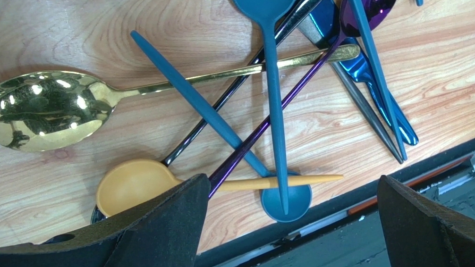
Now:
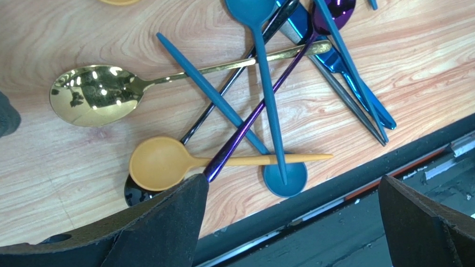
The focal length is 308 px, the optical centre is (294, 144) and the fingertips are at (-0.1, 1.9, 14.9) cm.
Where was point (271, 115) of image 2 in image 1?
[276, 132]
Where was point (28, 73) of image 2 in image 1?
out of view
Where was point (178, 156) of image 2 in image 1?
[159, 180]
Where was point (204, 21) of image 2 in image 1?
[198, 12]
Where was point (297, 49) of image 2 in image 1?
[316, 54]
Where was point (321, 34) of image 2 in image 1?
[349, 35]
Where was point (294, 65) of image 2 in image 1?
[311, 75]
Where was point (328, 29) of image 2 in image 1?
[359, 28]
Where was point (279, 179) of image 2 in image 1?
[279, 203]
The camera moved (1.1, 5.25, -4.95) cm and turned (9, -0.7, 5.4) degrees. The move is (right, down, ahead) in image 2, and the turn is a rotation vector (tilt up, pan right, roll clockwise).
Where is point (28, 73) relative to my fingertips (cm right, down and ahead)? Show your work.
Same point in image 1: out of view, so can't triangulate
Depth: about 19.5 cm
Right of the camera: about -17.1 cm
Down from the camera: about -4.6 cm
From the fingertips = (right, down, depth) - fingertips = (-17.1, -4.6, 19.5) - (-0.1, 1.9, 14.9) = (-17.0, -6.5, 4.6) cm
Is that point where the fingertips would close? no
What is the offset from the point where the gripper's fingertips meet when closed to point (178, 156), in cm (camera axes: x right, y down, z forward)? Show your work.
Same point in image 1: (159, 180)
Lens distortion: small
With the camera's turn undone = (159, 180) rotated by (-9, 0.7, -5.4) degrees = (165, 243)
Disparity in y = 243 - 156 = 87 px
Pixels from centre = 243 - 144 = 99 px
Depth = (focal length * move down - pixels from centre * move ahead) / disparity = (308 * 5.25 - 99 * (-4.95)) / 87 = (1617 - (-490.05)) / 87 = 2107.05 / 87 = 24.2 cm
Right of the camera = (x - centre x) * depth / focal length = (178 - 294) * 24.2 / 308 = -9.1 cm
Down from the camera = (y - centre y) * depth / focal length = (156 - 144) * 24.2 / 308 = 0.9 cm
From the fingertips = (right, down, depth) - fingertips = (-9.1, 0.9, 24.2) - (-0.1, 1.9, 14.9) = (-9.0, -1.0, 9.3) cm
Is that point where the fingertips would close? no
